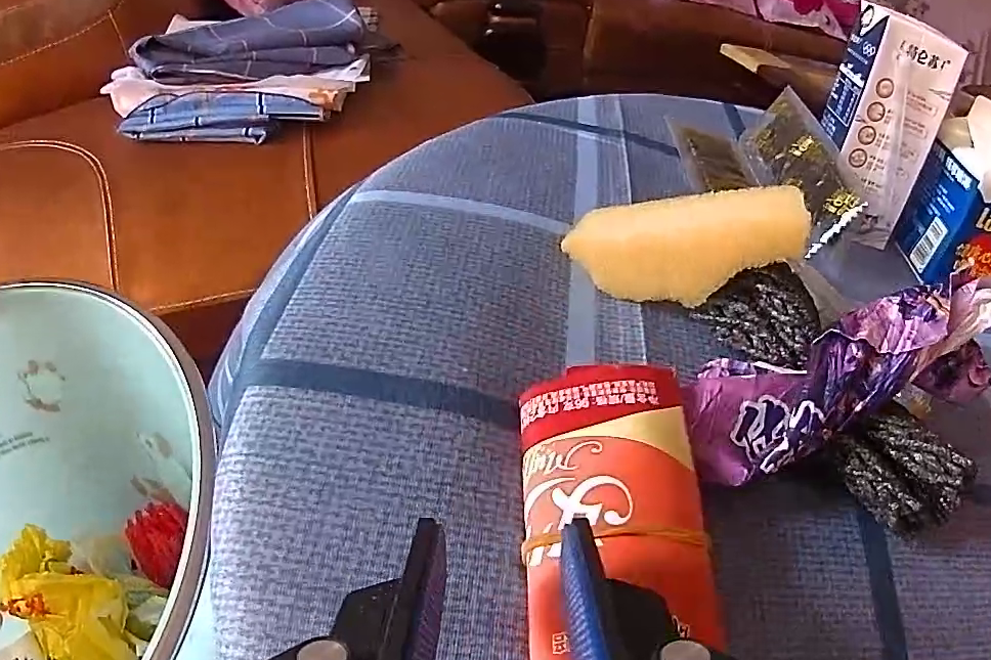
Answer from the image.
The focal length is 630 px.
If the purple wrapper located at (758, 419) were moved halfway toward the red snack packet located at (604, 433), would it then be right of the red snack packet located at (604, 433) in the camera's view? Yes.
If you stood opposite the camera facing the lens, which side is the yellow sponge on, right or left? Left.
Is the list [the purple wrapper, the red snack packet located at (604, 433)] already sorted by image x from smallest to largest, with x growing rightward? No.
